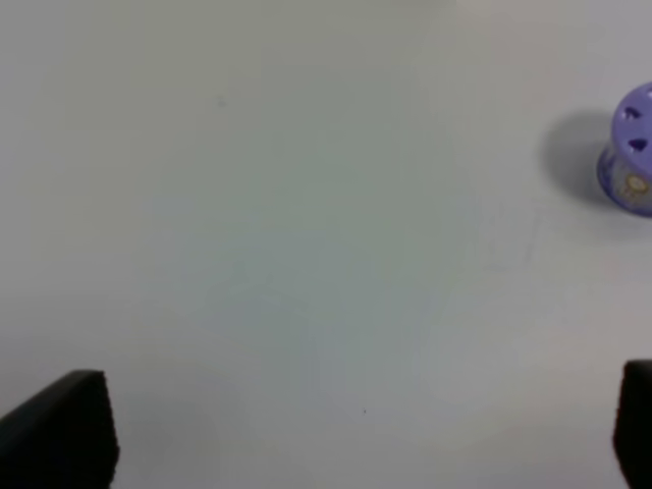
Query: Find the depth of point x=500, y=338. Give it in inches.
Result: 14.2 inches
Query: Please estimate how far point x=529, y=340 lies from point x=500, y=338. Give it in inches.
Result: 0.6 inches
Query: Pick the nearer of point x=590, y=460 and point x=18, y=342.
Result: point x=590, y=460
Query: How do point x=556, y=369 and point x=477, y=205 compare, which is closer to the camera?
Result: point x=556, y=369
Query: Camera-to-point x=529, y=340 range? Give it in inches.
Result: 14.1 inches
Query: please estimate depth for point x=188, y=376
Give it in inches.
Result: 14.4 inches
